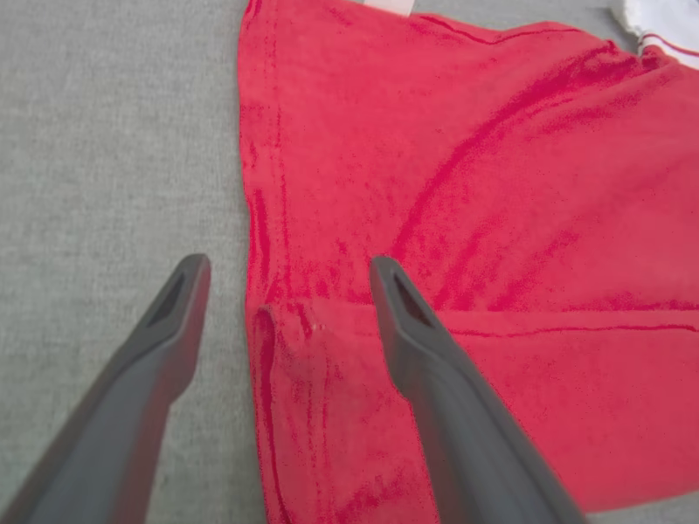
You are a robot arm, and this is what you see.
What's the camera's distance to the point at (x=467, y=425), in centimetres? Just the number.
6.8
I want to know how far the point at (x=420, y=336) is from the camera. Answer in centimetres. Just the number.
8.2
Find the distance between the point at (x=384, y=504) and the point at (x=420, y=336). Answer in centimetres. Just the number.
7.6
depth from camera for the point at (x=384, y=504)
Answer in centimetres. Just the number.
13.2
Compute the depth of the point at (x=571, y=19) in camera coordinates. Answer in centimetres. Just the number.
28.1
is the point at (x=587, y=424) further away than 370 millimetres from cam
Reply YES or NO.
NO.
